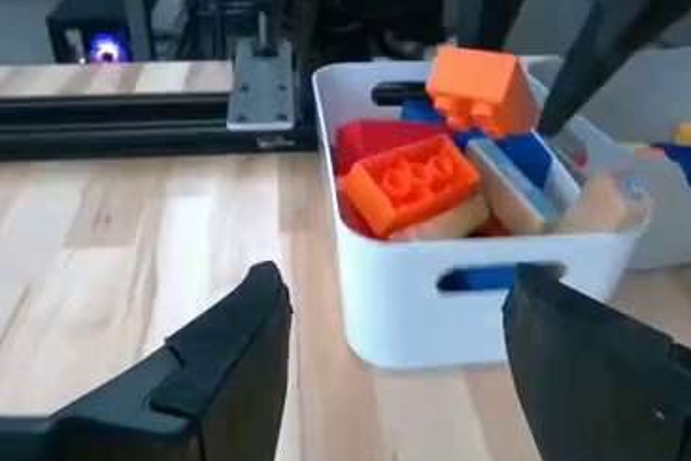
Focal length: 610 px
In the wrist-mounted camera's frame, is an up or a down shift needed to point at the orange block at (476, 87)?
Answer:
up
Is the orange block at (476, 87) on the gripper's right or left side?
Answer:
right
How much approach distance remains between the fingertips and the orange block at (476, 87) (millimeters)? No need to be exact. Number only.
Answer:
136
